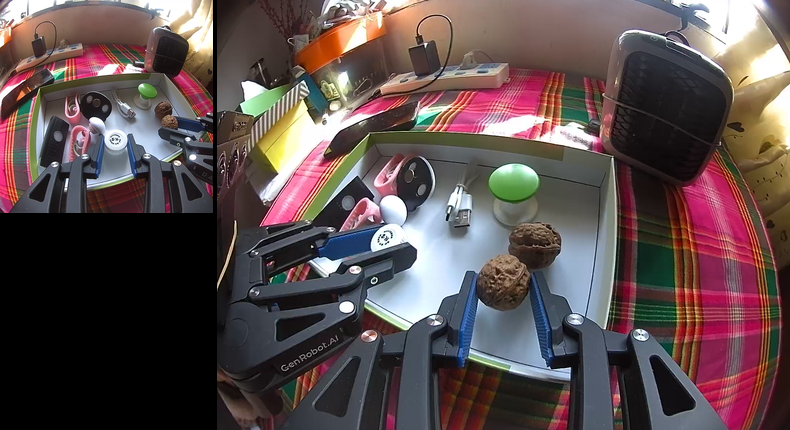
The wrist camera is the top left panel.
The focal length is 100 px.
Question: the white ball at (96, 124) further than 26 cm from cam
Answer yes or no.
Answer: No

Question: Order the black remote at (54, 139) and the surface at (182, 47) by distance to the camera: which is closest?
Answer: Should be the black remote at (54, 139).

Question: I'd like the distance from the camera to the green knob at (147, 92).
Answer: It's 14.5 cm away.

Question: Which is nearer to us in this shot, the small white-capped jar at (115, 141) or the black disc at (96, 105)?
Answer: Going with the small white-capped jar.

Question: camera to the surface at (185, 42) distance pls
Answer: Roughly 15.2 cm.

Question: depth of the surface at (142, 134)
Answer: 13.5 cm or so.

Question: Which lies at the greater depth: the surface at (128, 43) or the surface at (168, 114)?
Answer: The surface at (128, 43) is further away.

